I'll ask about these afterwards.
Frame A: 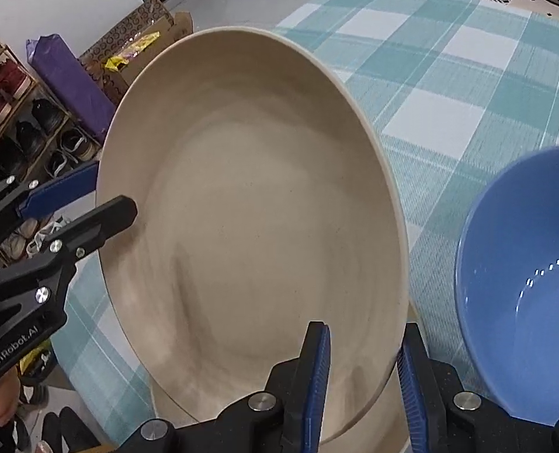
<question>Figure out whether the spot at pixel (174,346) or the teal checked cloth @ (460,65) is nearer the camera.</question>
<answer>The spot at pixel (174,346)</answer>
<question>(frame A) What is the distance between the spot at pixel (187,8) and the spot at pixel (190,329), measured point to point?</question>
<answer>2.439m</answer>
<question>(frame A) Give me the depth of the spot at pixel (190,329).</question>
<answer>0.205m</answer>
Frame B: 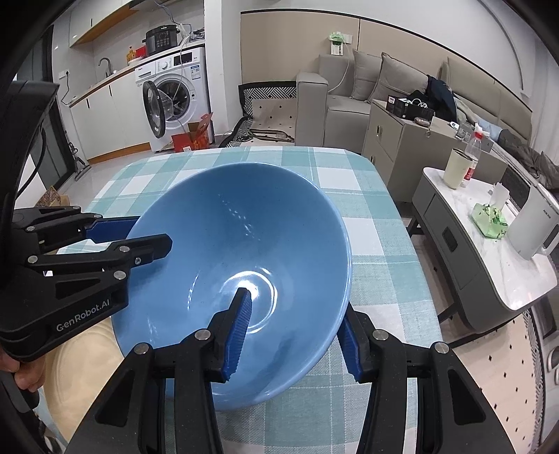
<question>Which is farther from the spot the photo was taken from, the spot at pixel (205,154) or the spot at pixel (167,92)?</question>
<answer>The spot at pixel (167,92)</answer>
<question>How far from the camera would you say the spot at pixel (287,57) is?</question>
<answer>1.376m</answer>
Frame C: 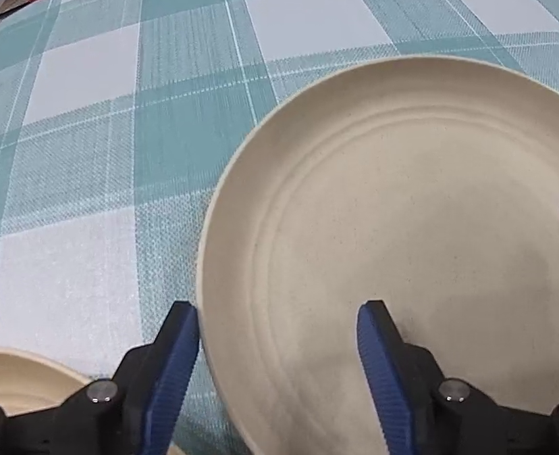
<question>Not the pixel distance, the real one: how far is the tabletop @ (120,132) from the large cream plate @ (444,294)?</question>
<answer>0.170m</answer>
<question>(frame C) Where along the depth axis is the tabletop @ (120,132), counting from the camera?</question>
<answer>0.199m</answer>
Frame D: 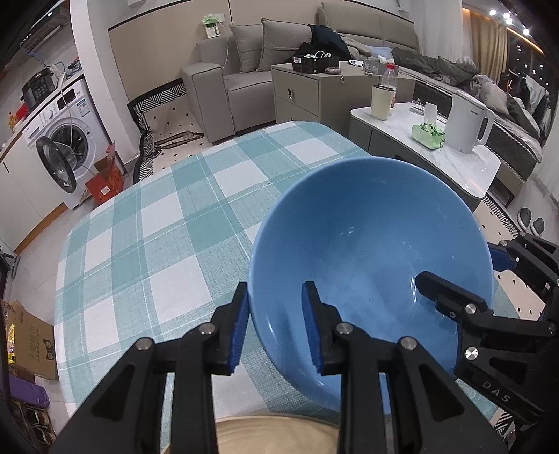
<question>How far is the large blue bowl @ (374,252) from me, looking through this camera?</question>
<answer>0.175m</answer>
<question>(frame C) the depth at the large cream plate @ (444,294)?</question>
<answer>0.148m</answer>
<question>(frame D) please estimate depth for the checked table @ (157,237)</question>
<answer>0.292m</answer>
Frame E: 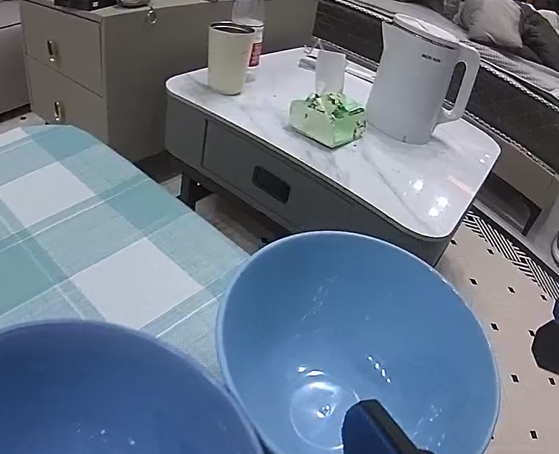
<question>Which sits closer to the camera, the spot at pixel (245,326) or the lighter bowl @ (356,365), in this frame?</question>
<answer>The spot at pixel (245,326)</answer>
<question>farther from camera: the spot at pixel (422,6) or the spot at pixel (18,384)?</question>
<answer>The spot at pixel (422,6)</answer>
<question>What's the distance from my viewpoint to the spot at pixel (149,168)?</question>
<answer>1.167m</answer>
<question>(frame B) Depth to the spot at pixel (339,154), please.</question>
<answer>0.465m</answer>
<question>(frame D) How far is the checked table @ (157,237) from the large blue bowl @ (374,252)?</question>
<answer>0.294m</answer>
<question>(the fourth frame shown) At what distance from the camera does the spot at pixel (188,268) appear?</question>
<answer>0.258m</answer>
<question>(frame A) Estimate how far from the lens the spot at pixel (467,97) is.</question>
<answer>0.300m</answer>
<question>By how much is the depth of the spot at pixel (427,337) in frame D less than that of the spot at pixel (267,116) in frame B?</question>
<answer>1.721m</answer>
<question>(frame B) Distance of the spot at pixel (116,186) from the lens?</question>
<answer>0.397m</answer>
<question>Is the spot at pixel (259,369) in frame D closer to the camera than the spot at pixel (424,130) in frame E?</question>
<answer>Yes</answer>
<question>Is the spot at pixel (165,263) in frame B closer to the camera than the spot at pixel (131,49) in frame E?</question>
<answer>Yes</answer>
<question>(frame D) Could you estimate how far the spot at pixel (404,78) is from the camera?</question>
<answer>0.768m</answer>
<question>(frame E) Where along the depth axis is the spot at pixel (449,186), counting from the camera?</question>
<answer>0.746m</answer>
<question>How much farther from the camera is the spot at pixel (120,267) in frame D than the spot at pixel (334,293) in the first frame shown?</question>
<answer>0.122m</answer>
